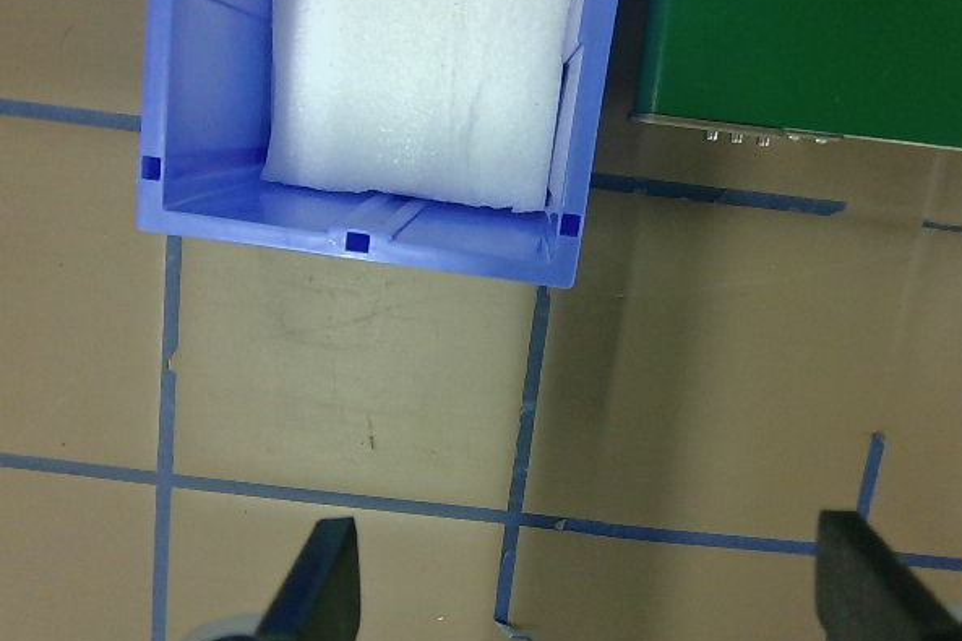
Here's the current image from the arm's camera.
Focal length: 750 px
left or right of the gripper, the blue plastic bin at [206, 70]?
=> left
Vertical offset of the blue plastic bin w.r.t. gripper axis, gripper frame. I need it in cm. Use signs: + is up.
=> +12.9
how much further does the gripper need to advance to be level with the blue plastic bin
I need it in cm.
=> 21.4
